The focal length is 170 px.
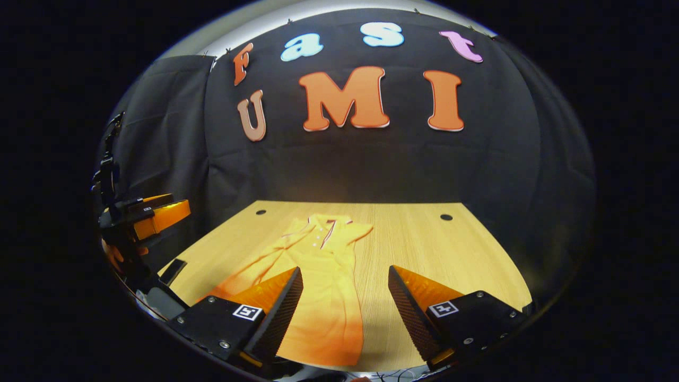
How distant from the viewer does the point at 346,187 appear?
75.2 cm

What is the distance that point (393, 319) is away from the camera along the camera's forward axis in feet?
0.684

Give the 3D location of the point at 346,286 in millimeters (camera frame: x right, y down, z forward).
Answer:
(13, 208, 302)

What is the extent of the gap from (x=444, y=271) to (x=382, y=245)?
18.8 cm

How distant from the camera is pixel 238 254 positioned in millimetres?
401

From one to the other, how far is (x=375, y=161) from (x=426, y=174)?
0.222 meters

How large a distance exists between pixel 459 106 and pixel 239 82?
1044mm

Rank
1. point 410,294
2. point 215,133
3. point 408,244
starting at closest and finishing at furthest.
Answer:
point 410,294 < point 408,244 < point 215,133

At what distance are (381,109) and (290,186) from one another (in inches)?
22.36

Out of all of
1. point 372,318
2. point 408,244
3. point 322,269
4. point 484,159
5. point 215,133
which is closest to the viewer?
point 372,318

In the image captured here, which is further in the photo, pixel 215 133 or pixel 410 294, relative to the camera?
pixel 215 133

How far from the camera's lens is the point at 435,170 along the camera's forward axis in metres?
0.619

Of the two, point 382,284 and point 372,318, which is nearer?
point 372,318

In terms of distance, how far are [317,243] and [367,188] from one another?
0.378m

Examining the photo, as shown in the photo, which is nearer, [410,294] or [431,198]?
[410,294]

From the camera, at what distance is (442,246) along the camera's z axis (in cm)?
39.2

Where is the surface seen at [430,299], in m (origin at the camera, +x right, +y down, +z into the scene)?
(0.055, 0.072, 0.075)

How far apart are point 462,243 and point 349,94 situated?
0.698 m

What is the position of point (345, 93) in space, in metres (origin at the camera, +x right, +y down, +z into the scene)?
(0.020, -0.447, 0.551)

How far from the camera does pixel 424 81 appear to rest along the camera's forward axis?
45.0cm

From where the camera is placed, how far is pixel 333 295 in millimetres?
281

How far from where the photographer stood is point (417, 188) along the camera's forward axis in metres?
0.678

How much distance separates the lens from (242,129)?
70.1 centimetres
